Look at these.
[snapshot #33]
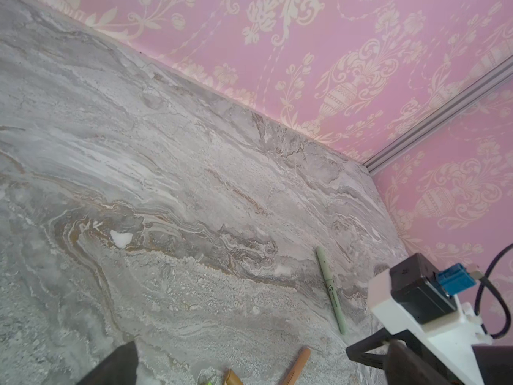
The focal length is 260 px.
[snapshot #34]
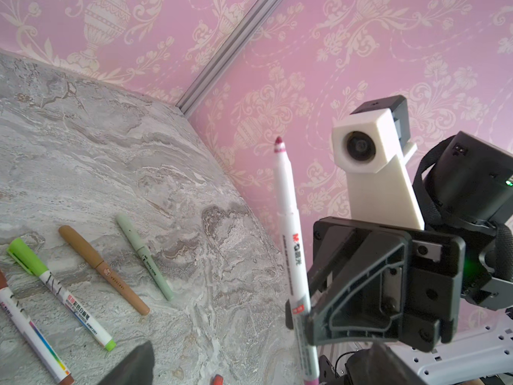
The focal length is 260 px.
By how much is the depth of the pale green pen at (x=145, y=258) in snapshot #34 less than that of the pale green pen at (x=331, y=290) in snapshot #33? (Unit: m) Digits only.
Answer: 0.069
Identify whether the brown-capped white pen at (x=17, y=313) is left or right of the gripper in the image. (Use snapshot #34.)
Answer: left
